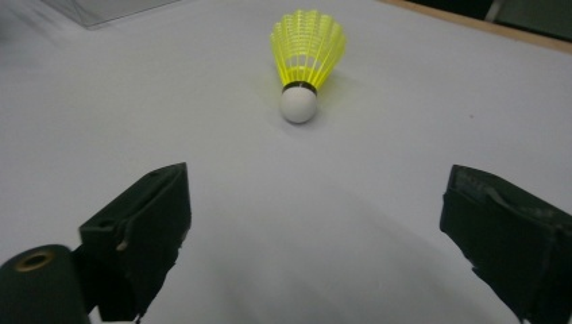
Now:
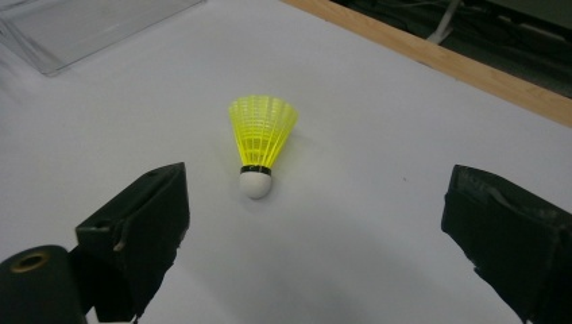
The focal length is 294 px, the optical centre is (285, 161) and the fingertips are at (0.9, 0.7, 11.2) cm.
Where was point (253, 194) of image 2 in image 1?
[296, 115]
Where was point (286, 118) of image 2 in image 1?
[335, 37]
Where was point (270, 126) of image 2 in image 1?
[317, 42]
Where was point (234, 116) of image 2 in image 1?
[276, 39]
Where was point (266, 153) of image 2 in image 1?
[312, 71]
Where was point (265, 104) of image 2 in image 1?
[312, 19]
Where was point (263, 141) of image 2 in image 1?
[309, 57]
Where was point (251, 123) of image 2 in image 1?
[296, 39]
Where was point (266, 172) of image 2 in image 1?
[312, 90]
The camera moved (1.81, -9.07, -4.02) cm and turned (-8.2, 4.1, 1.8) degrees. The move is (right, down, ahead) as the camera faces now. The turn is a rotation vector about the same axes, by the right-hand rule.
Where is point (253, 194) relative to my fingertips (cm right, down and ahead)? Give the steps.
Same point in image 1: (296, 115)
Lens distortion: small
Corrected for the turn = (296, 115) rotated by (8.2, -4.1, -1.8) degrees = (273, 71)
Shift in y = 71 − 194 = -123 px
Pixels from centre = 71 − 161 = -90 px
Depth = (focal length × move down − pixels from centre × move ahead) ÷ shift = (294 × (-9.07) − (-90) × (-4.02)) ÷ (-123) = (-2666.58 − 361.8) ÷ (-123) = -3028.38 ÷ (-123) = 24.6 cm
Right of the camera = (x − centre x) × depth ÷ focal length = (253 − 285) × 24.6 ÷ 294 = -2.7 cm
Down from the camera = (y − centre y) × depth ÷ focal length = (194 − 161) × 24.6 ÷ 294 = 2.8 cm
Offset = (right, down, depth) − fingertips = (-2.7, 2.8, 24.6) − (0.9, 0.7, 11.2) = (-3.6, 2.1, 13.4) cm
Would closing now pinch that exact spot? no
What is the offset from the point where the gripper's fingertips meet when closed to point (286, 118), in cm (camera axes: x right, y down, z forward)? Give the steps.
Same point in image 1: (335, 37)
Lens distortion: small
Corrected for the turn = (335, 37) rotated by (8.2, -4.1, -1.8) degrees = (312, -16)
Shift in y = -16 − 118 = -134 px
Pixels from centre = -16 − 161 = -177 px
Depth = (focal length × move down − pixels from centre × move ahead) ÷ shift = (294 × (-9.07) − (-177) × (-4.02)) ÷ (-134) = (-2666.58 − 711.54) ÷ (-134) = -3378.12 ÷ (-134) = 25.2 cm
Right of the camera = (x − centre x) × depth ÷ focal length = (286 − 285) × 25.2 ÷ 294 = 0.1 cm
Down from the camera = (y − centre y) × depth ÷ focal length = (118 − 161) × 25.2 ÷ 294 = -3.7 cm
Offset = (right, down, depth) − fingertips = (0.1, -3.7, 25.2) − (0.9, 0.7, 11.2) = (-0.8, -4.4, 14.0) cm
Would closing now pinch that exact spot? no
